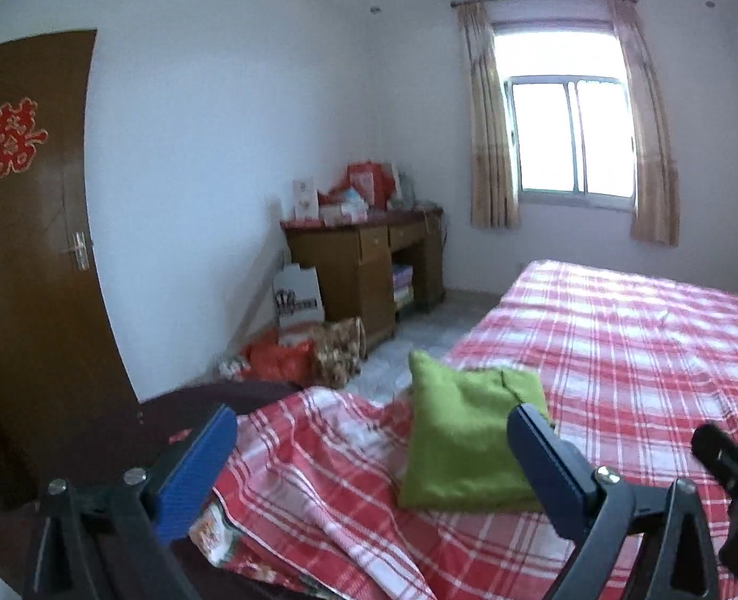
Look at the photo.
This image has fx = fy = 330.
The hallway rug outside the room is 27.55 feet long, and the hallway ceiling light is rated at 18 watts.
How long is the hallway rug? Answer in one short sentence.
The hallway rug is 27.55 feet long.

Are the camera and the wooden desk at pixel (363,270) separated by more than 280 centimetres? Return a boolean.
False

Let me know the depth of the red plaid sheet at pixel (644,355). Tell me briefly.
Maybe 54.7 centimetres.

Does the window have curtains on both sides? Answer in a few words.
Yes, it does.

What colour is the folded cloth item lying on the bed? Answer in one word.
Green

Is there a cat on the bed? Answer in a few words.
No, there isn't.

